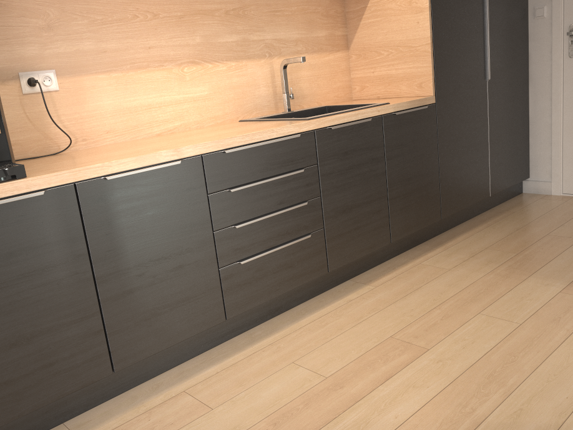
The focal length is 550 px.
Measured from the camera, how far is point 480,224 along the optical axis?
11.5 feet

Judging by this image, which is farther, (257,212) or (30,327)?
(257,212)

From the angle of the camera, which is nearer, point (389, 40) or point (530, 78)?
point (389, 40)

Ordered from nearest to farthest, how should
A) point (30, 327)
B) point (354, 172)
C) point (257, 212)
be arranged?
1. point (30, 327)
2. point (257, 212)
3. point (354, 172)

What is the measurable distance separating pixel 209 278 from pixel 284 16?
1.65 meters

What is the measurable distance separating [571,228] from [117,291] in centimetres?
263

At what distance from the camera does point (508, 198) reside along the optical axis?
4.00m

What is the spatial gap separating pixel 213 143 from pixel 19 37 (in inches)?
34.5

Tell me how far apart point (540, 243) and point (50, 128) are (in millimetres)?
2562

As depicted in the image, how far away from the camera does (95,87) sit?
2.40 m

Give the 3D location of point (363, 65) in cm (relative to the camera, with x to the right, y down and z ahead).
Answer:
(48, -93, 342)

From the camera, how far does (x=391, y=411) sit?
5.78ft

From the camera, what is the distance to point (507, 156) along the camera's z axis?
150 inches

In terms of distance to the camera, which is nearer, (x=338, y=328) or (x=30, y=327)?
(x=30, y=327)

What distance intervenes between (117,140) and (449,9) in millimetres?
1995

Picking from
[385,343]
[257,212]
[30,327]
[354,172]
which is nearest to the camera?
[30,327]

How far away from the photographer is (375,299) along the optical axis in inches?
102

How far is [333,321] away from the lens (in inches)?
95.3

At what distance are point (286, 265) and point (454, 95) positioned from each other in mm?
1579

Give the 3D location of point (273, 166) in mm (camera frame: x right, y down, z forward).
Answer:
(-57, -208, 2357)

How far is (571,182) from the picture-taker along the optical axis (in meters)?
3.89

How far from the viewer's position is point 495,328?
2.20m

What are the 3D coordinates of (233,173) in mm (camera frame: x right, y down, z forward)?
(-212, -165, 2218)
